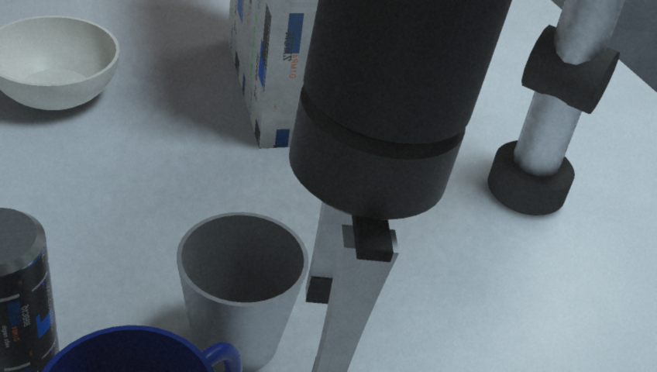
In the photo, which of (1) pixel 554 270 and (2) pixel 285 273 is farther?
(1) pixel 554 270

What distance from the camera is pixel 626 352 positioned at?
2.034 feet

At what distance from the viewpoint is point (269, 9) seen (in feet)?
2.20

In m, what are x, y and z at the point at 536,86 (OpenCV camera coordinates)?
(0.165, -0.079, 0.665)

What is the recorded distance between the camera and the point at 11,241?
0.44m

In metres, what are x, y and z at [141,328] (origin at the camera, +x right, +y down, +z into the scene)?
(-0.097, 0.074, 0.438)

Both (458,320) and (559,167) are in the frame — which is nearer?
(458,320)

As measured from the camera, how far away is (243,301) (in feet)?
1.96

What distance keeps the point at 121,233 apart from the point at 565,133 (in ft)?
1.19

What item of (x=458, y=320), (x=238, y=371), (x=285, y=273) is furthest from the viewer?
(x=458, y=320)

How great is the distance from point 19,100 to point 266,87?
0.701 ft

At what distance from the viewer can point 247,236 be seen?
0.57 meters

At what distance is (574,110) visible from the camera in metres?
0.67

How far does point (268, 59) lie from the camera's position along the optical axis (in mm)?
688

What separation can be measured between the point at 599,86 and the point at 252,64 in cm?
30.0

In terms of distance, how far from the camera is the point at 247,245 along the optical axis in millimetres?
571

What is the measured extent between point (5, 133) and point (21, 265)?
319mm

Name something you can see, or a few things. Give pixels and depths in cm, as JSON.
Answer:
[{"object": "cup", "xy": [241, 274], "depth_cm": 58.4}]
